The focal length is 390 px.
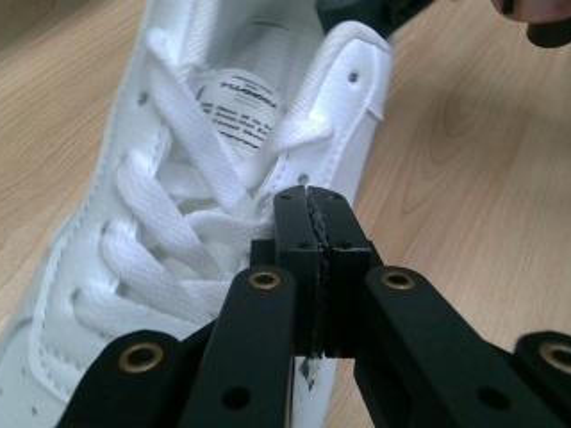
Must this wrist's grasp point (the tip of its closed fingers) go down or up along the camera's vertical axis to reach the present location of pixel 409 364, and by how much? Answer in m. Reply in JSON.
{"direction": "down", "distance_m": 0.019}

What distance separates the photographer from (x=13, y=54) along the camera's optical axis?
0.178 meters

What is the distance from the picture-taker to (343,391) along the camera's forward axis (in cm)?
16.5

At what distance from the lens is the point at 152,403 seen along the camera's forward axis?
0.047m

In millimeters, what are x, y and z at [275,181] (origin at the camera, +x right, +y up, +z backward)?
(-3, 10, -114)

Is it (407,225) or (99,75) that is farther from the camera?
(407,225)

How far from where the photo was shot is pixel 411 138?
24.2cm

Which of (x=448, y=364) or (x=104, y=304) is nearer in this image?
(x=448, y=364)

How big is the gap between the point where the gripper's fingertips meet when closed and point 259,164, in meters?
0.021

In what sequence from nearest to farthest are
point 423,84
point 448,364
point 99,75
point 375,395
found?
point 448,364 < point 375,395 < point 99,75 < point 423,84

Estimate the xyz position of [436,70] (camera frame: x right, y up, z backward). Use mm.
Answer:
(107, 102, -279)

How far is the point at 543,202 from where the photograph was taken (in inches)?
10.13

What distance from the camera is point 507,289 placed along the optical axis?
0.217 metres

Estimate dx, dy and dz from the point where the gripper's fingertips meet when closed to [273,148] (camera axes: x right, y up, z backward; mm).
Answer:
(-8, 21, -2)

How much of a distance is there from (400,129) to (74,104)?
0.598ft

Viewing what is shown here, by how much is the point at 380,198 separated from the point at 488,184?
81 millimetres

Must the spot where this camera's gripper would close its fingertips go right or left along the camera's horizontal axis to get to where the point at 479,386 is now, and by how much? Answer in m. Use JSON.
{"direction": "right", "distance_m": 0.019}

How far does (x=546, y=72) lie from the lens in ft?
1.070

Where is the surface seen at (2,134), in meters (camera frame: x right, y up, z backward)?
(-0.123, 0.035, -0.161)

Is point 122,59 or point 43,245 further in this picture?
point 122,59

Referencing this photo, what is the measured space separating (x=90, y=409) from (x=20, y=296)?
118 mm

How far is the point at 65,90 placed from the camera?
0.180m

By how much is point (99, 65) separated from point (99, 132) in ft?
0.135

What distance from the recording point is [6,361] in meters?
0.114

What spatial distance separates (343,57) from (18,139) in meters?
0.142

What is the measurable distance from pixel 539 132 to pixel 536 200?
63mm

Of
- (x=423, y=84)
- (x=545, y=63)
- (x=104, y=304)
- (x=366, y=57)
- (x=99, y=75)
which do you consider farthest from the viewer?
(x=545, y=63)
